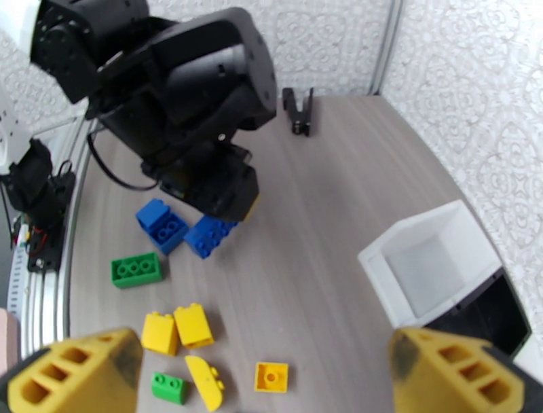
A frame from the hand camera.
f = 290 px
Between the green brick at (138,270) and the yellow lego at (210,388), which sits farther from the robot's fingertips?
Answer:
The green brick.
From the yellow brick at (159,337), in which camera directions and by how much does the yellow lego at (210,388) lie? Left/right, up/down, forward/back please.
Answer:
2.3in right, 1.6in down, 1.1in back.
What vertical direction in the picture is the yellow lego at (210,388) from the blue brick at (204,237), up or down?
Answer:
Down.
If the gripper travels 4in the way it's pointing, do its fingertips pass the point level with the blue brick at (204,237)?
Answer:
No.
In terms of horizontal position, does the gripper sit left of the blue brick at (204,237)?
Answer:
No.
